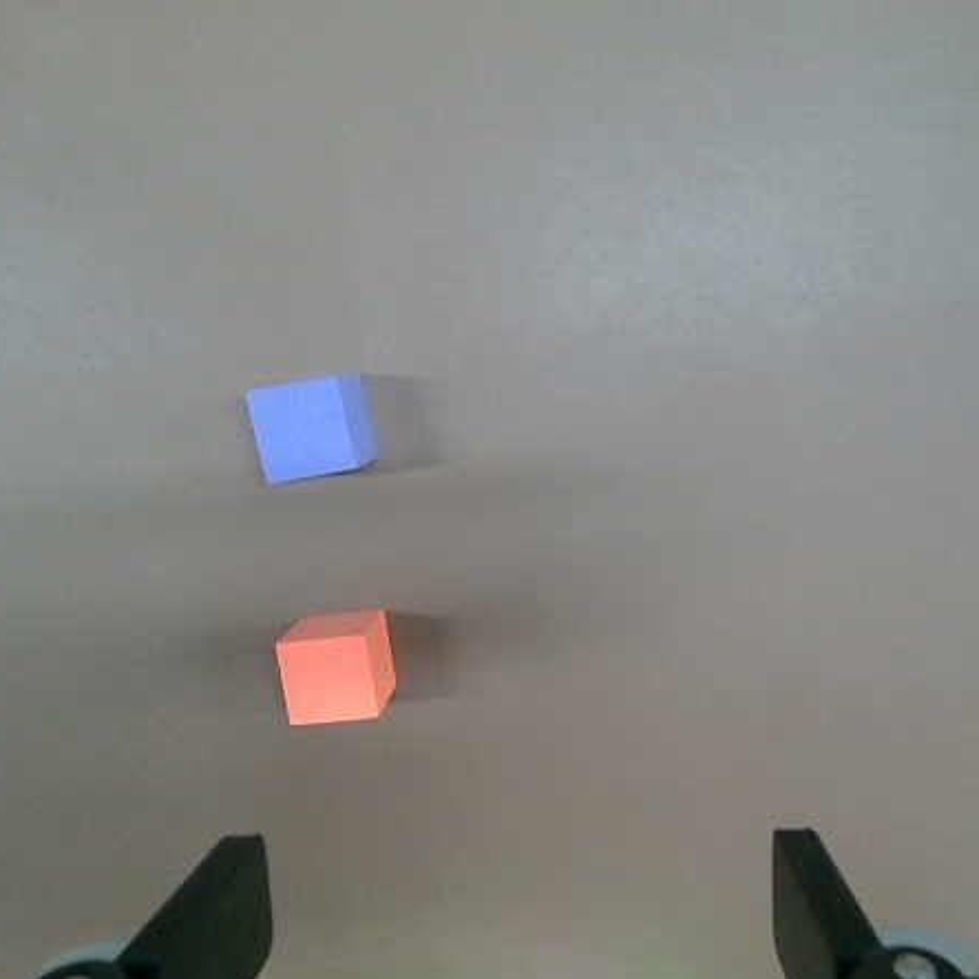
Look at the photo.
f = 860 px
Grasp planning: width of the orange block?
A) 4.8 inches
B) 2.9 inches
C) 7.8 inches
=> B
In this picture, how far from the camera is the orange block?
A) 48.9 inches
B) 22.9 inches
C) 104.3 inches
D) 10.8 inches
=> B
